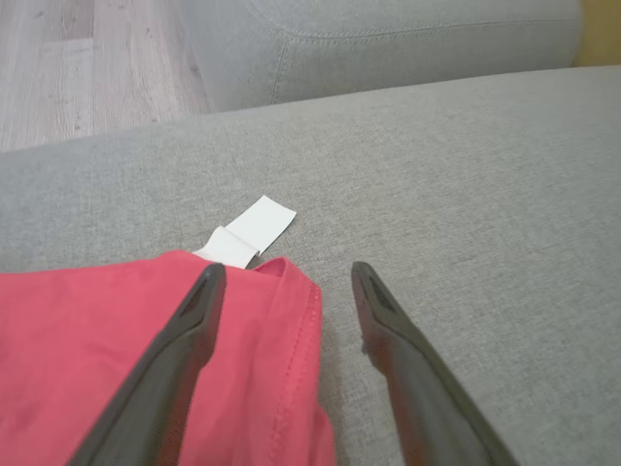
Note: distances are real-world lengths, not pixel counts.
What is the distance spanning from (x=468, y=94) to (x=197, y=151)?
227 mm

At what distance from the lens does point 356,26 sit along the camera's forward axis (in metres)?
0.39

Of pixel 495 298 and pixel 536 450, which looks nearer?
pixel 536 450

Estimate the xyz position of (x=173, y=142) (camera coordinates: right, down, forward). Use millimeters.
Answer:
(-94, -63, 213)

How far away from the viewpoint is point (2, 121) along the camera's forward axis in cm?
64.2

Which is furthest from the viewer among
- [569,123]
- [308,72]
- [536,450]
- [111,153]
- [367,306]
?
[308,72]

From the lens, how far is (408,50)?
1.374 ft

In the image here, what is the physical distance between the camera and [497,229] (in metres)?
0.20

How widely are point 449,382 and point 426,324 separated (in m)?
0.10

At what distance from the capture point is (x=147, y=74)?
0.77m

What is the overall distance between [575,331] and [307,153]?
0.19 meters

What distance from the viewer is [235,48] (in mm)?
406

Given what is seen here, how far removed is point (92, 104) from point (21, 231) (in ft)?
2.29

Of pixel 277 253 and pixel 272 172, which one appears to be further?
pixel 272 172

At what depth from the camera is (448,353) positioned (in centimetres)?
15.8

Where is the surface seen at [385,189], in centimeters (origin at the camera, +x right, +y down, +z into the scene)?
(4.8, -2.8, 20.7)

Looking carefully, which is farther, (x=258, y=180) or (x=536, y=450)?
(x=258, y=180)

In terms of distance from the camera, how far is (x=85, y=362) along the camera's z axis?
121mm

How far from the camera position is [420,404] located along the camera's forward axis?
64 mm

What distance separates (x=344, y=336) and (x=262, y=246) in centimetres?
6.4

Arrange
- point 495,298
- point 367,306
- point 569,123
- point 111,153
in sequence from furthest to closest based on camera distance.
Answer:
point 569,123 > point 111,153 > point 495,298 > point 367,306

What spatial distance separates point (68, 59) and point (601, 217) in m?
1.06

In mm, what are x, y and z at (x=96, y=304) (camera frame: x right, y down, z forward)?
(-100, 33, 138)
